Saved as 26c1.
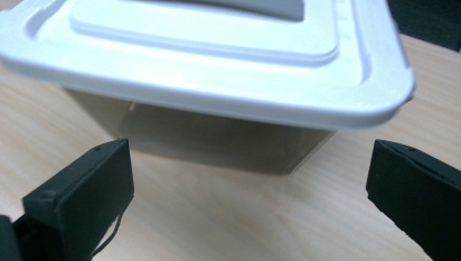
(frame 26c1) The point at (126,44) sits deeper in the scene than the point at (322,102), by 24 mm.
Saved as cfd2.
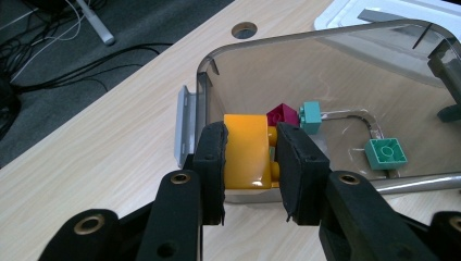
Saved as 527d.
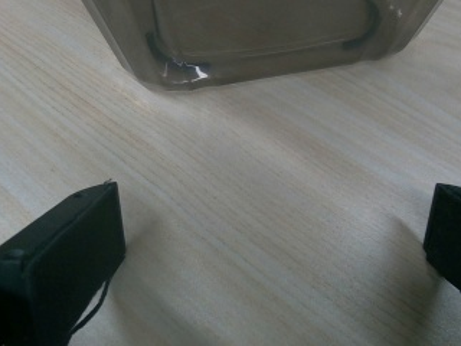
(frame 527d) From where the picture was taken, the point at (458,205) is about 71 mm away.
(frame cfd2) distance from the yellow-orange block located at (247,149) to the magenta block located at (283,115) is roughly 221 mm
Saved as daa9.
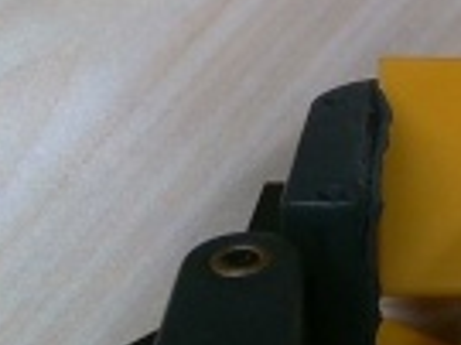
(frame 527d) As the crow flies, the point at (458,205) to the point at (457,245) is 10 mm.
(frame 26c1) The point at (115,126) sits 260 mm from the camera.
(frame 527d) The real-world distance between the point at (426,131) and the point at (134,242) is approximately 111 mm.
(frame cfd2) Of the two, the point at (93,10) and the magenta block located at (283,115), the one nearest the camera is the magenta block located at (283,115).
